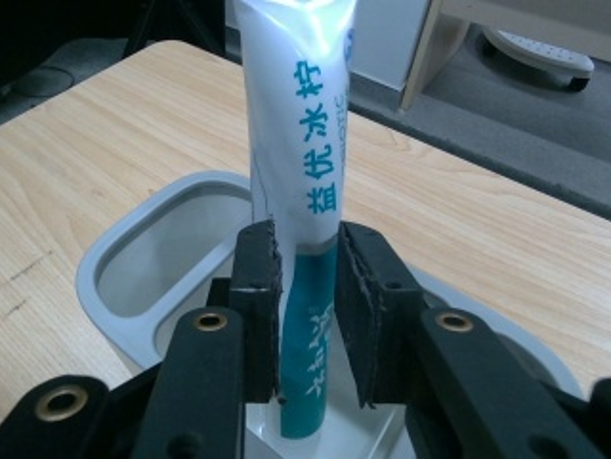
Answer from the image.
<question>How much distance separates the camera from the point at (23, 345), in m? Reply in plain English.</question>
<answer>It's roughly 0.221 meters from the lens.</answer>
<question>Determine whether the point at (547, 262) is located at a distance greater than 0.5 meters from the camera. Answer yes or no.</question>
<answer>no</answer>
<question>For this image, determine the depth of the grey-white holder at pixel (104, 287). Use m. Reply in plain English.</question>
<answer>Depth: 0.137 meters.</answer>
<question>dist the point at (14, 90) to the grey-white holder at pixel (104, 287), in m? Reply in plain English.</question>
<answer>~1.592 meters</answer>
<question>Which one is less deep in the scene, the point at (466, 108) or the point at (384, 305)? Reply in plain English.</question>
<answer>The point at (384, 305).</answer>
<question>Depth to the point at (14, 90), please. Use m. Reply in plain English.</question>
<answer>The camera is 1.332 meters from the point at (14, 90).</answer>
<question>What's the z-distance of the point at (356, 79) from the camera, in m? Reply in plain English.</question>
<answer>1.450 meters, roughly.</answer>
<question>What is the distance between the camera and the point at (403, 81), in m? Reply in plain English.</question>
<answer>Somewhere near 1.379 meters.</answer>
